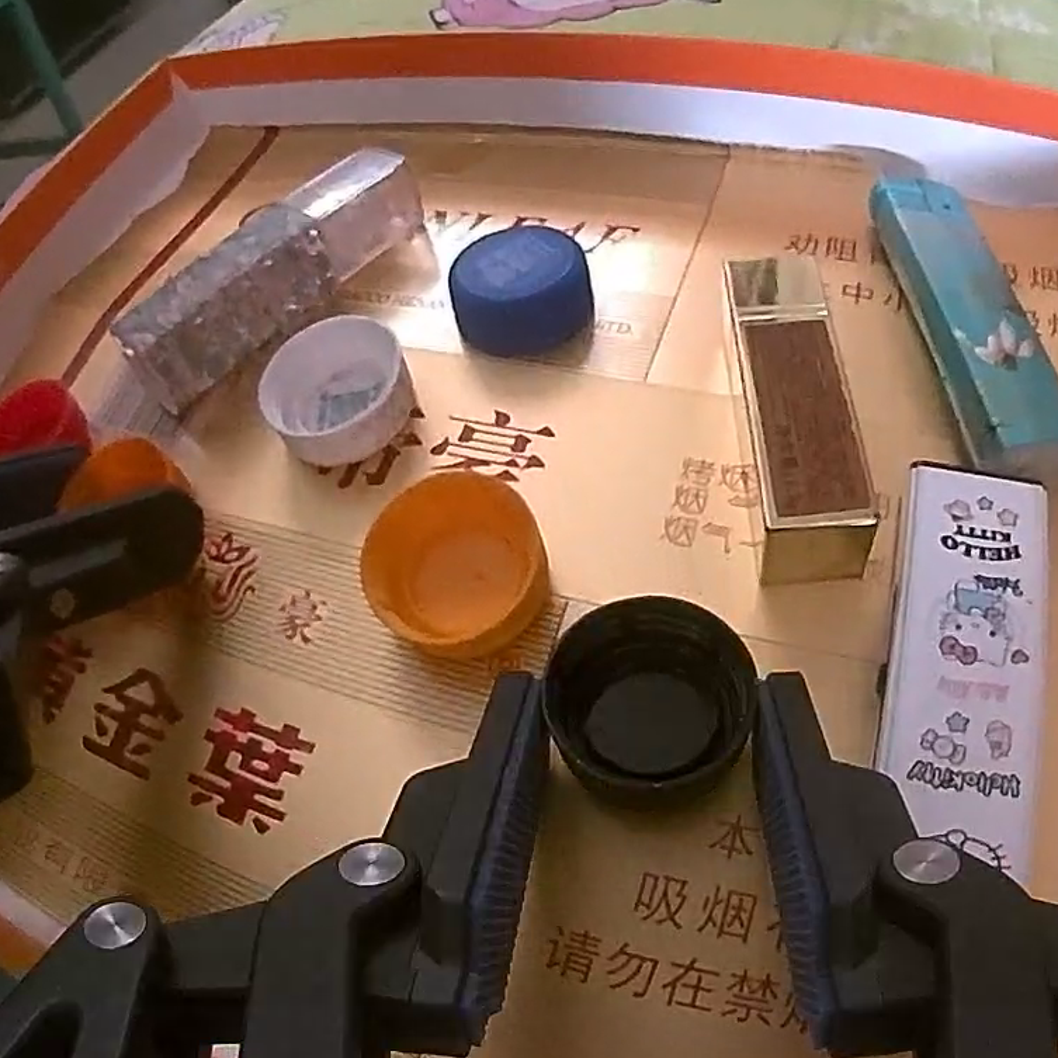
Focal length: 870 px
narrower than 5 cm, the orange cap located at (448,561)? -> Yep
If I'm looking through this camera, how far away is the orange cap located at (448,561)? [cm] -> Somewhere near 14.2 cm.
